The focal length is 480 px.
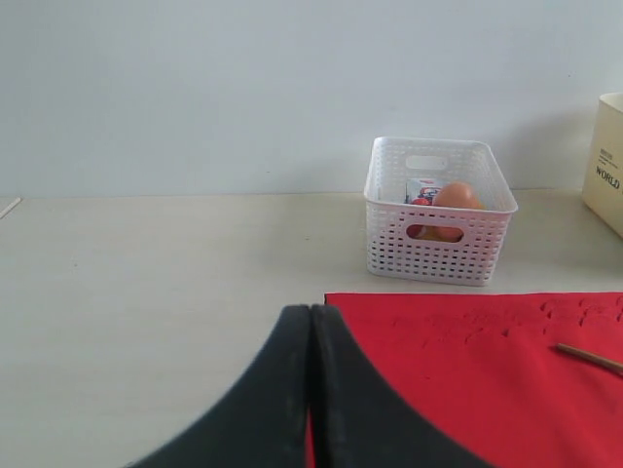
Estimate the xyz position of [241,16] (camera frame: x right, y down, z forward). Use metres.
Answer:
(-0.084, -0.242, 0.596)

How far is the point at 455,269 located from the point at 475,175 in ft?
0.59

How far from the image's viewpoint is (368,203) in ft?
1.55

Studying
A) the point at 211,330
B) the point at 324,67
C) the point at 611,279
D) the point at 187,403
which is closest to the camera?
the point at 187,403

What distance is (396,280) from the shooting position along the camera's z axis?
502mm

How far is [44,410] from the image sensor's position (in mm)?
355

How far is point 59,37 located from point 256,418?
0.66 m

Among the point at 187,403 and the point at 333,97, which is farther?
the point at 333,97

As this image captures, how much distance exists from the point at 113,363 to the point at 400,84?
46.9cm

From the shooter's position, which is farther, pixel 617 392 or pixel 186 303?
pixel 186 303

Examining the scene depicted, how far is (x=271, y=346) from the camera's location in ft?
0.30

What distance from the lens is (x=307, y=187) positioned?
0.70 m

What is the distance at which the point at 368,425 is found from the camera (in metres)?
0.07

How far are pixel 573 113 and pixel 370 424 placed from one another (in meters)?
0.70

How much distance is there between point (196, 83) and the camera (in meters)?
0.63

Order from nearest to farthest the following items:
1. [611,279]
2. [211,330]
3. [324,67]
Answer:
1. [211,330]
2. [611,279]
3. [324,67]

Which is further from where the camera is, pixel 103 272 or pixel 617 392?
pixel 103 272

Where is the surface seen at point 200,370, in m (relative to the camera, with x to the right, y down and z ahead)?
(-0.089, 0.127, 0.389)

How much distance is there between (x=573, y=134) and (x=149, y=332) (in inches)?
23.58

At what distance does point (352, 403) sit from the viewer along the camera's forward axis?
2.93 inches

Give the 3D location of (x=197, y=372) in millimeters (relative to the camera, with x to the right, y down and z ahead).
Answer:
(-90, 128, 386)

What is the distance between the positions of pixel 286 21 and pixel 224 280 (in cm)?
32.8

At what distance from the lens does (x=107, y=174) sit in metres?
0.68
